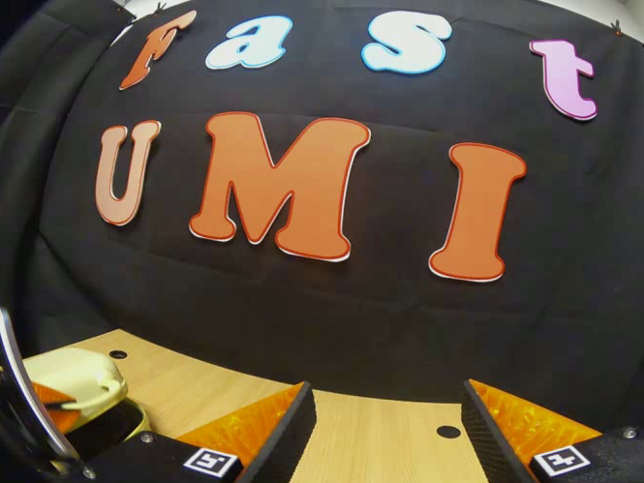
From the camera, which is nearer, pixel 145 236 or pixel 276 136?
pixel 276 136

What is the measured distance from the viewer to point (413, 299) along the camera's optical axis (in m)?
0.572

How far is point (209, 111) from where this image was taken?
636mm

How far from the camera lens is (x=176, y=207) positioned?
0.662 meters

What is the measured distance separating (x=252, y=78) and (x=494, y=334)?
2.726 feet

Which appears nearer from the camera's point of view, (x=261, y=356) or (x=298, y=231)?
(x=298, y=231)

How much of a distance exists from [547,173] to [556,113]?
6.35 inches

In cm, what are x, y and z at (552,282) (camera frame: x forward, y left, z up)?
(49.8, -46.1, -9.4)

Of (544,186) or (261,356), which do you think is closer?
(544,186)

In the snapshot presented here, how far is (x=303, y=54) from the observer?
1.917 ft

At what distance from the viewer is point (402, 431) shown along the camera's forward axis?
52.2 cm

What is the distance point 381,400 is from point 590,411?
0.601m

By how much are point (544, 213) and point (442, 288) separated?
0.891ft

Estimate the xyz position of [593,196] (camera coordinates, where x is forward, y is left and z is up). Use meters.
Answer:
(0.456, -0.551, 0.116)

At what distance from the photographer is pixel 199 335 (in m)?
0.710

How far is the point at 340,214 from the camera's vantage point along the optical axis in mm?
578

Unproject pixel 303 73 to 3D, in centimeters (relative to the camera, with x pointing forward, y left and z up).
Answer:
(58.4, 6.0, 41.0)

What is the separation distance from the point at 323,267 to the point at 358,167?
0.225m

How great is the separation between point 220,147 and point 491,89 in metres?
0.583

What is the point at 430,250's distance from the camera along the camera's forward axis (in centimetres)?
55.2

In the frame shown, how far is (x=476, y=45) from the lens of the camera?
1.590 ft
